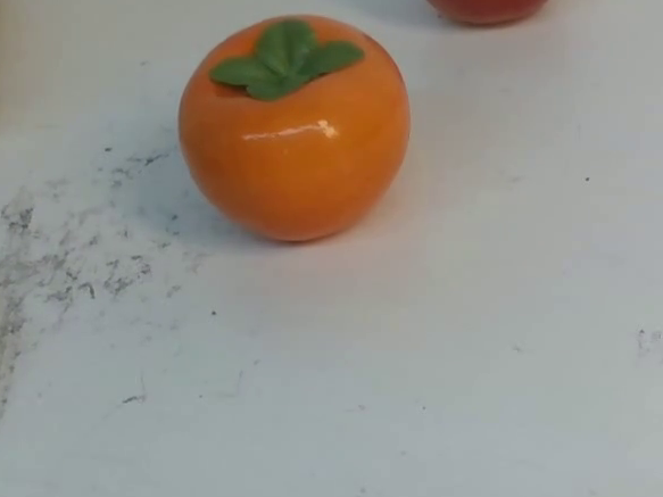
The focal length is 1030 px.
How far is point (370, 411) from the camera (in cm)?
31.5
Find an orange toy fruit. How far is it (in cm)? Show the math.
Pixel: (293, 104)
Edge pixels: (221, 211), (370, 37)
Size in pixels = √((370 − 221)² + (211 − 37)²) = 229 px
Real size ≈ 8.1 cm
Depth = focal length × real size ÷ size in pixels = 1030 × 8.1 ÷ 229 = 36.4 cm
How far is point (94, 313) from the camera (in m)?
0.369
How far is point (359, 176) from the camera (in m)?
0.354
